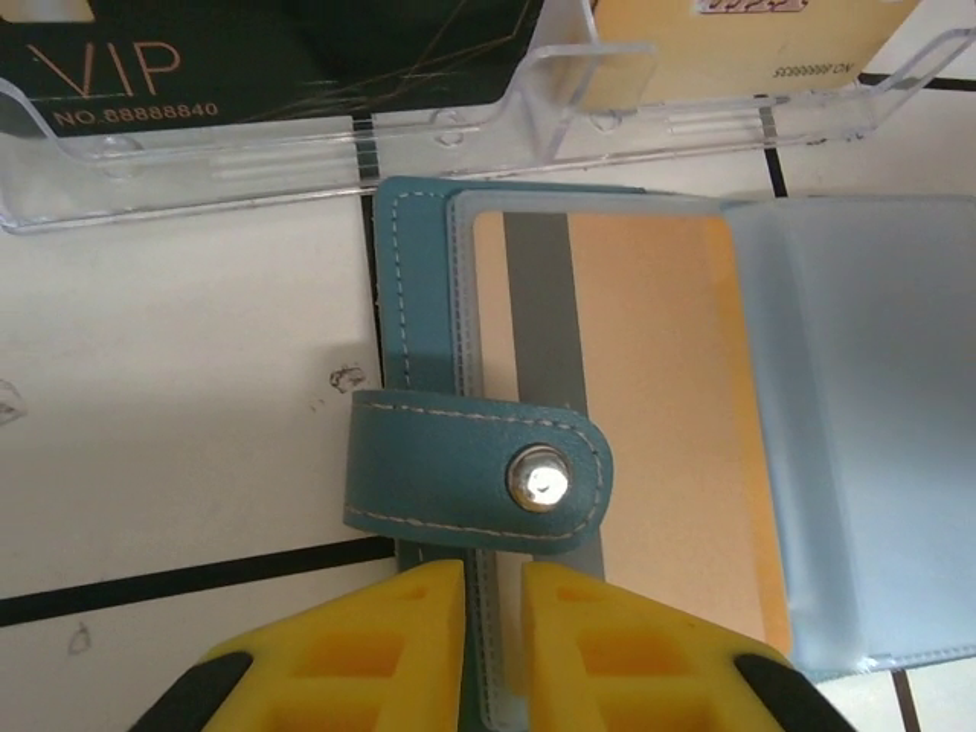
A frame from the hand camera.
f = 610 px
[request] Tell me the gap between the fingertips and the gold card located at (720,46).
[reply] 4.7 in
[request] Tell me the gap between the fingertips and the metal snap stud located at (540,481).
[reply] 0.8 in
